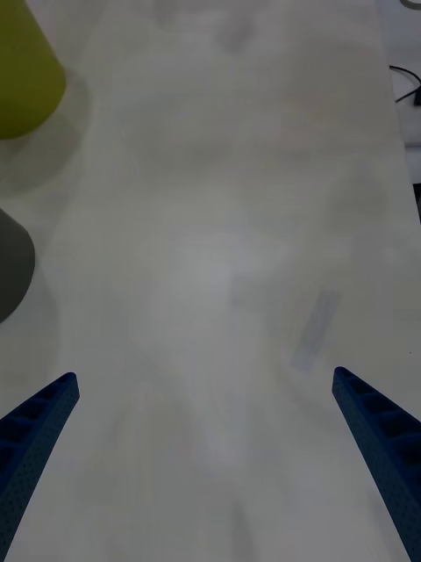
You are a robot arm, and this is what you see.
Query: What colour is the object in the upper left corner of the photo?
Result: It is yellow-green.
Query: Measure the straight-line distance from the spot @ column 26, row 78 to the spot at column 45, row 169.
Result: ~112 mm
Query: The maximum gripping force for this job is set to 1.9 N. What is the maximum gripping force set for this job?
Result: 1.9 N
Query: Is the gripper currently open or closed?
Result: The gripper is open.
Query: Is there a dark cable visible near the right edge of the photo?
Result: Yes, there is.
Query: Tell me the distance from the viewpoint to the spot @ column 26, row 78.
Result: ~442 mm
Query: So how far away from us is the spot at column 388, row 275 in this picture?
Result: ~340 mm
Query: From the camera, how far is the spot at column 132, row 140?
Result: ~457 mm
